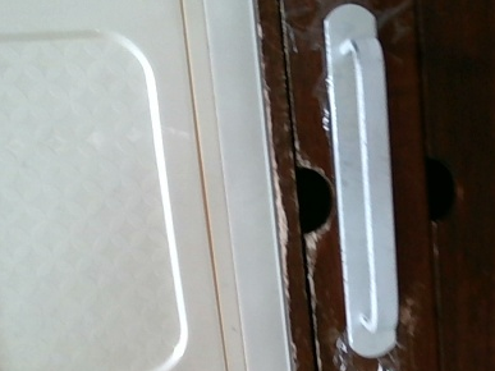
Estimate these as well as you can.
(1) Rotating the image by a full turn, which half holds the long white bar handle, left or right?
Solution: Right
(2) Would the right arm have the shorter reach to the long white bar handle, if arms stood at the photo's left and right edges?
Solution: Yes
